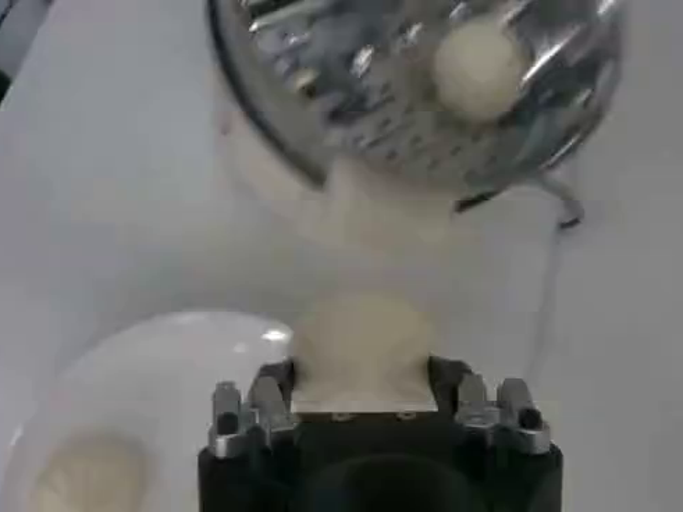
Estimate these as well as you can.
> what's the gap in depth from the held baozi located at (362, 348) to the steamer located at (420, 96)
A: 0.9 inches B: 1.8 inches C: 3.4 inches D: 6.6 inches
D
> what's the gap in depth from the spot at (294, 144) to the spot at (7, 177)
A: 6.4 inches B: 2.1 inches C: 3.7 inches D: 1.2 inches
C
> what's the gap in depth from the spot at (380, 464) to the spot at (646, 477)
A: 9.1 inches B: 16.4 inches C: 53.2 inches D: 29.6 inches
B
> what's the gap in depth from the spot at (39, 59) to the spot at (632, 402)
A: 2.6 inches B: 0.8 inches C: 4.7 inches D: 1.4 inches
C
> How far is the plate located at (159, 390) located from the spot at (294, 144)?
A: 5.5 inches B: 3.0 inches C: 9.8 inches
C
